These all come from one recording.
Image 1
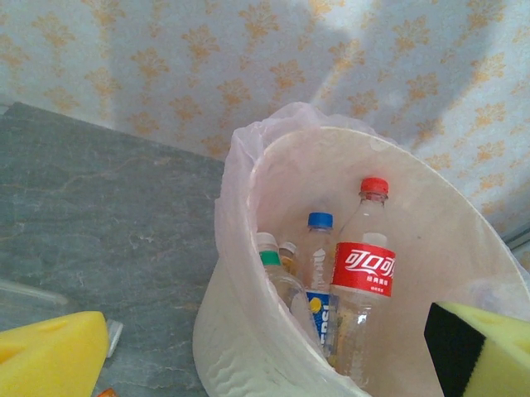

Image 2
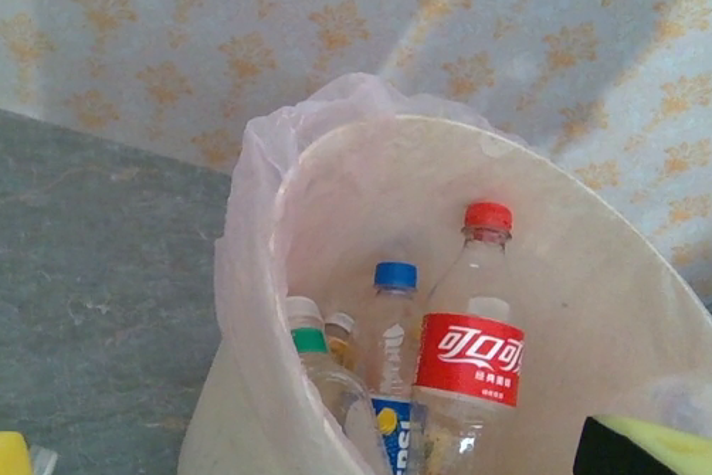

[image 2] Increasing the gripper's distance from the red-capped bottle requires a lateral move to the left.
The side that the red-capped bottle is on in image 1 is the right.
